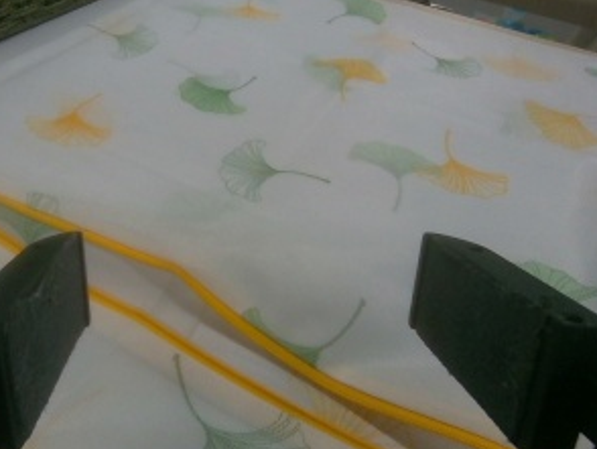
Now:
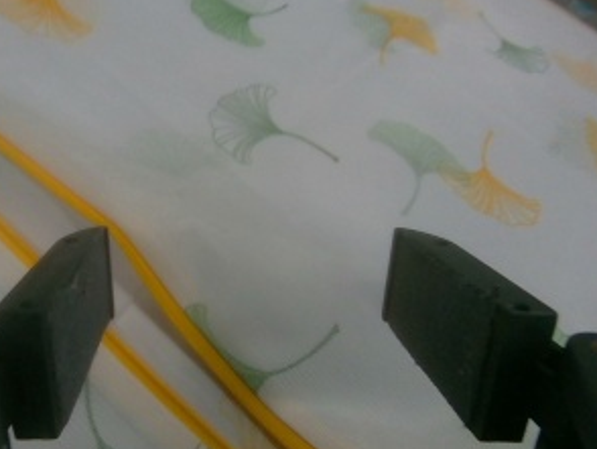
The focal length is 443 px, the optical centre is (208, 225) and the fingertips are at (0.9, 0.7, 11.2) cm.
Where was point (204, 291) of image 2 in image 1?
[253, 298]
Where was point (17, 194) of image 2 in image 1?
[93, 261]
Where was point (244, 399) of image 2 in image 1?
[306, 372]
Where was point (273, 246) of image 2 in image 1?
[297, 255]
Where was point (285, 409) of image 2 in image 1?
[340, 373]
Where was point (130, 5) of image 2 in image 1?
[135, 107]
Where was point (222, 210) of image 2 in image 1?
[249, 238]
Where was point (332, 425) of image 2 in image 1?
[383, 377]
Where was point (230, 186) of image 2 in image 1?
[250, 219]
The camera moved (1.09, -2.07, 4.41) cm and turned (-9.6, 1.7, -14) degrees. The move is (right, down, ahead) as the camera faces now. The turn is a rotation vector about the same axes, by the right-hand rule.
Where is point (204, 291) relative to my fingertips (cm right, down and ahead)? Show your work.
In image 1: (253, 298)
Lens distortion: small
Without the rotation = (253, 298) rotated by (9.6, -1.7, 14) degrees = (230, 231)
Disparity in y = 231 - 291 = -60 px
Pixels from centre = 231 - 225 = 6 px
Depth = (focal length · move down - pixels from centre · move ahead) / disparity = (443 · (-2.07) - 6 · 4.41) / (-60) = (-917.01 - 26.46) / (-60) = -943.47 / (-60) = 15.7 cm
Right of the camera = (x - centre x) · depth / focal length = (204 - 208) · 15.7 / 443 = -0.1 cm
Down from the camera = (y - centre y) · depth / focal length = (291 - 225) · 15.7 / 443 = 2.3 cm
Offset = (right, down, depth) - fingertips = (-0.1, 2.3, 15.7) - (0.9, 0.7, 11.2) = (-1.0, 1.6, 4.5) cm
Between the fingers? no
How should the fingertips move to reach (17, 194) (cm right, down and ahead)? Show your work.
In image 1: (93, 261)
Lens distortion: small
Without the rotation = (93, 261) rotated by (9.6, -1.7, 14) degrees = (82, 156)
Disparity in x = 82 - 17 = 65 px
Pixels from centre = 82 - 208 = -126 px
Depth = (focal length · move right - pixels from centre · move ahead) / disparity = (443 · 1.09 - (-126) · 4.41) / 65 = (482.87 - (-555.66)) / 65 = 1038.53 / 65 = 16.0 cm
Right of the camera = (x - centre x) · depth / focal length = (17 - 208) · 16.0 / 443 = -6.9 cm
Down from the camera = (y - centre y) · depth / focal length = (194 - 225) · 16.0 / 443 = -1.1 cm
Offset = (right, down, depth) - fingertips = (-6.9, -1.1, 16.0) - (0.9, 0.7, 11.2) = (-7.8, -1.8, 4.8) cm
Between the fingers? no
